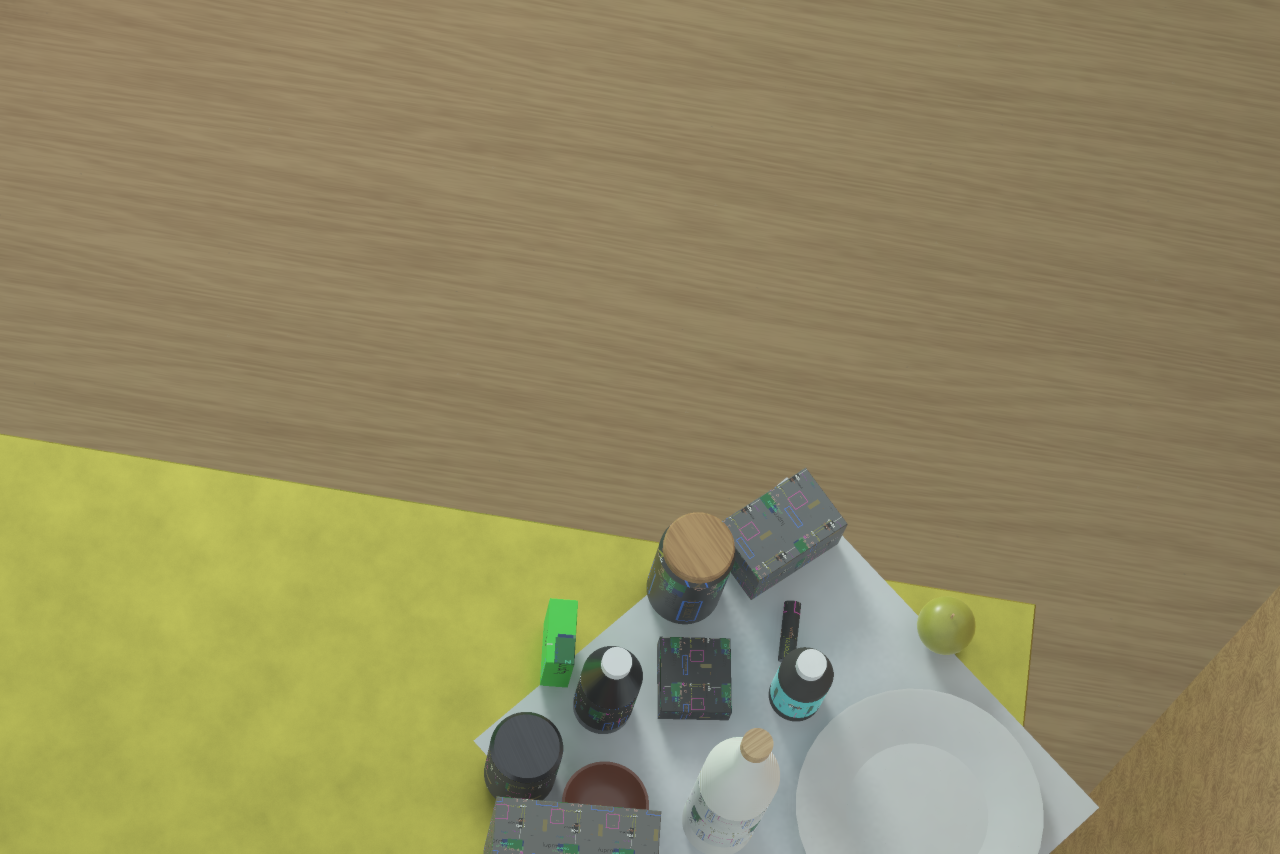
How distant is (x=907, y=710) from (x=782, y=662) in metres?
0.160

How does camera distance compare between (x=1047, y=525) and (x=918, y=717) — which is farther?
(x=1047, y=525)

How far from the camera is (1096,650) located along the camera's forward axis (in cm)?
450.6

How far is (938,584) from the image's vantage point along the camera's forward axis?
451.6 cm

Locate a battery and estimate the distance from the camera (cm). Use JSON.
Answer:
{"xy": [789, 628], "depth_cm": 347.3}

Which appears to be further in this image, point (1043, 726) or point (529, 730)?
point (1043, 726)

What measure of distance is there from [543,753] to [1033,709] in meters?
1.324

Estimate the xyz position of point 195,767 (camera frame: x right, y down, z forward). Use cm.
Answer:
(-45.5, 34.9, 337.3)

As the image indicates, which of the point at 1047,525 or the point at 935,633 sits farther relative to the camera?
the point at 1047,525

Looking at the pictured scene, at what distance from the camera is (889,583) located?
3.523 m

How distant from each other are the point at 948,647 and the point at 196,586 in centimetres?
79.0

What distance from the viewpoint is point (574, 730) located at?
3.429 m

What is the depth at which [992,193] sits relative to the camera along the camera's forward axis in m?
4.738

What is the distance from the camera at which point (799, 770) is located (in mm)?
3438

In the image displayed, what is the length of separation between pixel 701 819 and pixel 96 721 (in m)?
0.630

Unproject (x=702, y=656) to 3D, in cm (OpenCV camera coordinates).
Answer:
(6.5, 24.0, 344.1)

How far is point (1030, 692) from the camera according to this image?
4474 millimetres

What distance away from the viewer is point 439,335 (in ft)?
14.996
